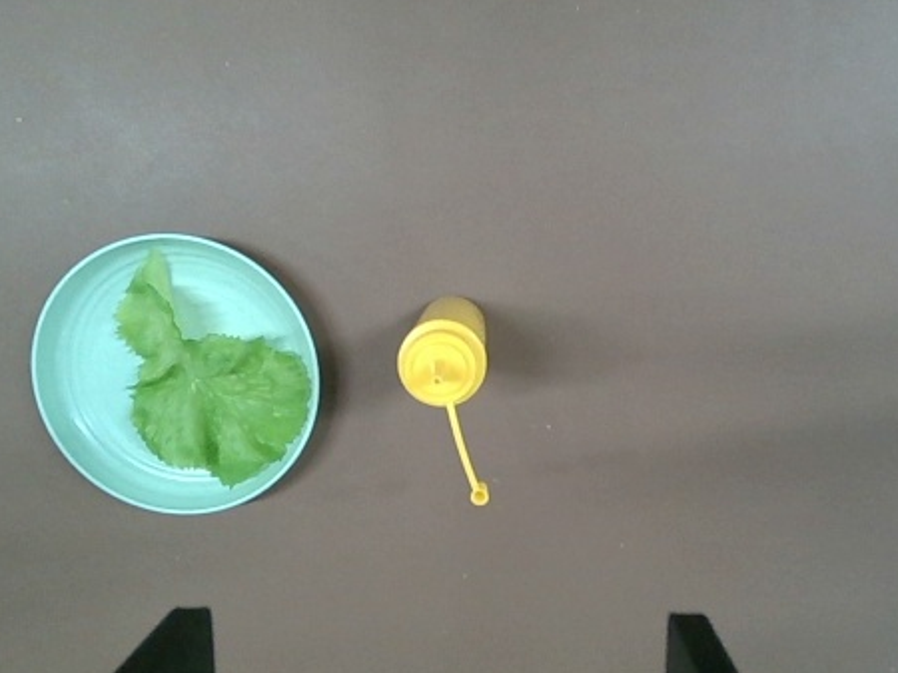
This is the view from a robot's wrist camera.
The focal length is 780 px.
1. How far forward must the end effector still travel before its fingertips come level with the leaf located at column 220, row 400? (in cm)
38.1 cm
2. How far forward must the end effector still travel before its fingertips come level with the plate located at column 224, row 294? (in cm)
38.6 cm
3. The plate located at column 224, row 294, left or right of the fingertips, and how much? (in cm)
17.7 cm left
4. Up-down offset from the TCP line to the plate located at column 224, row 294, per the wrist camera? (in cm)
5.3 cm up
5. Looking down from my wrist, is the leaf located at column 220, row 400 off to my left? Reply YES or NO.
YES
